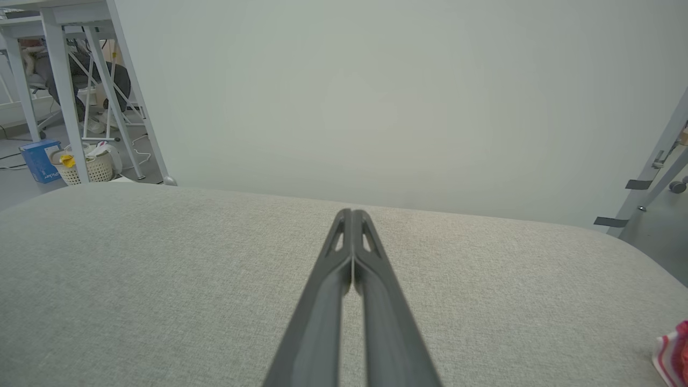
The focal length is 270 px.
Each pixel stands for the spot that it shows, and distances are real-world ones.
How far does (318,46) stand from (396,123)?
20.7cm

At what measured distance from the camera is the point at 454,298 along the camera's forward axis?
0.841 ft

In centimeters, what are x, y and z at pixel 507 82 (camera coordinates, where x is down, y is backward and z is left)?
(-18.9, -44.4, -28.0)

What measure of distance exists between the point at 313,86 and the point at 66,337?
1.623 ft

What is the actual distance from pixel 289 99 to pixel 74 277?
1.446 feet

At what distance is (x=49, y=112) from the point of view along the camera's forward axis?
75.09 inches

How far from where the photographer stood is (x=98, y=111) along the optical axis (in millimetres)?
1920

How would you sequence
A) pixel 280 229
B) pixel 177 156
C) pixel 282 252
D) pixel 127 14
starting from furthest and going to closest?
pixel 177 156
pixel 127 14
pixel 280 229
pixel 282 252

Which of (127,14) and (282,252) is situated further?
(127,14)

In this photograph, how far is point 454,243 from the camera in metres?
0.334

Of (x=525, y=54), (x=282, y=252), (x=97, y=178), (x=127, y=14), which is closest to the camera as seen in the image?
(x=282, y=252)

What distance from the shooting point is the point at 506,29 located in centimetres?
41.0

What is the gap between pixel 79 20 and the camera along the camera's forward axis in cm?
73.5

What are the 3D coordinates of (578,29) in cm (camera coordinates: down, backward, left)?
(-25.1, -38.6, -36.1)

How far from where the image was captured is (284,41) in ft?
1.651

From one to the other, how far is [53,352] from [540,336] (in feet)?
1.337

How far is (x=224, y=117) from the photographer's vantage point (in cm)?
62.2

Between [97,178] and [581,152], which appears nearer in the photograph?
[581,152]

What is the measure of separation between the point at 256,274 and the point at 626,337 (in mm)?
351

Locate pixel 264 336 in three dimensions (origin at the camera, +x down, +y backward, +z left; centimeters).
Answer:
(11.8, -21.7, 6.5)

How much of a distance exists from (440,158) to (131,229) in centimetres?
52.4

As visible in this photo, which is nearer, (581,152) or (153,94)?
(581,152)

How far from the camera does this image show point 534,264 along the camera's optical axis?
304 millimetres
